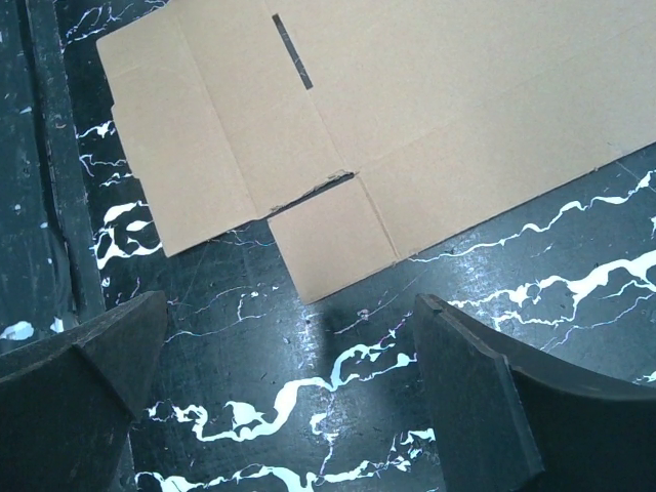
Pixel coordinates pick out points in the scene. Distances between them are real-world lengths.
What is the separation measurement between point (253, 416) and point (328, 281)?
8.9 centimetres

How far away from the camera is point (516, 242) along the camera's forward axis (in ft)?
0.784

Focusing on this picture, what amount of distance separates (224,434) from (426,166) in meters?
0.193

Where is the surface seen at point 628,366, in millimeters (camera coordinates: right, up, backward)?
(146, -58, -219)

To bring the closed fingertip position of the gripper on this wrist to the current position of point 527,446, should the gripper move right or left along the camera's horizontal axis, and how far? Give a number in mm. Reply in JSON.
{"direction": "right", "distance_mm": 47}

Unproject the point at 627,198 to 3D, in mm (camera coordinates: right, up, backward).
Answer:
(153, 24, -231)

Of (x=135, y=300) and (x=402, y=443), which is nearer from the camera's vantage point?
(x=135, y=300)

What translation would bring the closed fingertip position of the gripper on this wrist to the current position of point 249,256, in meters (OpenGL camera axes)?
(-0.034, 0.013, -0.121)

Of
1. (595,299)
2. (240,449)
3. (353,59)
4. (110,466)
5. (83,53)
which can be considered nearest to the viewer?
(110,466)

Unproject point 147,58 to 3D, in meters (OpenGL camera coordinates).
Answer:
(-0.127, 0.132, -0.307)

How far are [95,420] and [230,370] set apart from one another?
0.550 feet

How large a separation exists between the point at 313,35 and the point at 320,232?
127mm

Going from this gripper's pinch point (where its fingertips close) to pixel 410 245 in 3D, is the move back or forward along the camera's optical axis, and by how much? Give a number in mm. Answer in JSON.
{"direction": "forward", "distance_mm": 100}

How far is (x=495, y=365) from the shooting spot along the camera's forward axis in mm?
86

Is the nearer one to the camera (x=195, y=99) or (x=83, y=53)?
(x=195, y=99)

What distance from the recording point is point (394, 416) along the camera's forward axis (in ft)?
0.780

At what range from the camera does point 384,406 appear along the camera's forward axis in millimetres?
240

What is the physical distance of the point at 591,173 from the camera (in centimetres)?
23.6

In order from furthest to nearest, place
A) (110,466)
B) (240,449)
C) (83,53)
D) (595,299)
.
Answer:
(83,53) → (240,449) → (595,299) → (110,466)

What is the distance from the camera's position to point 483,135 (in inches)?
9.82

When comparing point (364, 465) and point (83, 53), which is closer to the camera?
point (364, 465)

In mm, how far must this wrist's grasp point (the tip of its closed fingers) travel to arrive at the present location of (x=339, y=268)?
108

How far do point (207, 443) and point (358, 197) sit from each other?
0.169 m

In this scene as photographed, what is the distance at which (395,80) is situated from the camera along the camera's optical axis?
0.265 m

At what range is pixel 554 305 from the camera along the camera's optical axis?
230 millimetres

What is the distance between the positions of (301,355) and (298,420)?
0.119ft

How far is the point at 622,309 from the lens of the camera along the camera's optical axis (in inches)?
8.81
